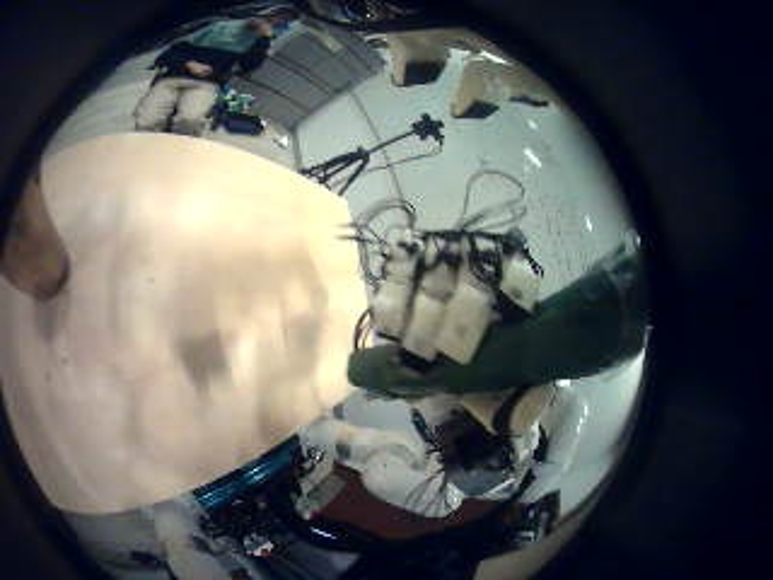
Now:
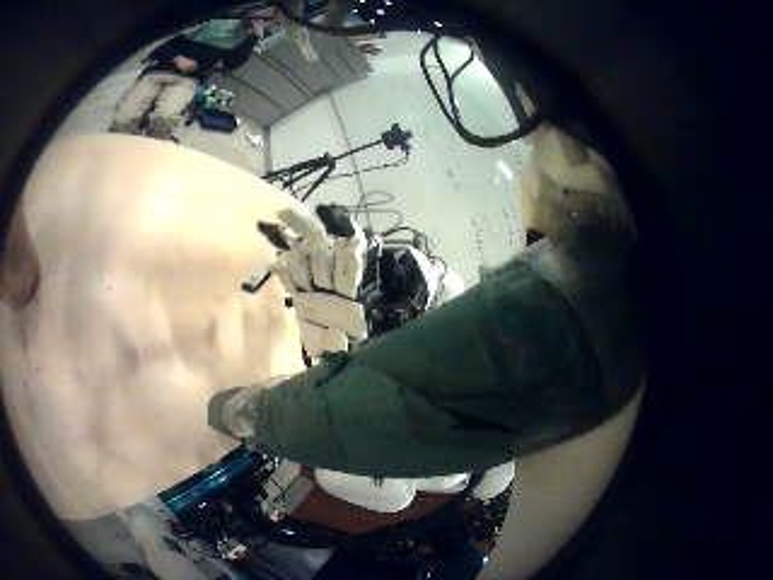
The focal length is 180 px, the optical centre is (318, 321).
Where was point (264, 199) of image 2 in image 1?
[306, 193]
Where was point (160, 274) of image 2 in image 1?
[206, 267]
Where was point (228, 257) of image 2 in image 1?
[274, 251]
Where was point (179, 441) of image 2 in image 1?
[222, 437]
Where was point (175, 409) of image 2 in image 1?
[220, 405]
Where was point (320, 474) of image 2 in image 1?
[369, 476]
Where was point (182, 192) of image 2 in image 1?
[223, 186]
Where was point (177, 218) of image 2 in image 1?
[221, 212]
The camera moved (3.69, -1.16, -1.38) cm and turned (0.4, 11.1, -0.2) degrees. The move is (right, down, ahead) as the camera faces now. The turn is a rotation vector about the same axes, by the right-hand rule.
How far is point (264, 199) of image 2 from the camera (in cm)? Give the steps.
In image 1: (306, 193)
Lens distortion: too large to triangulate
Depth: about 51.6 cm
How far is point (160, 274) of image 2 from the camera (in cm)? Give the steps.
In image 1: (206, 267)
Lens distortion: too large to triangulate
Depth: about 26.7 cm
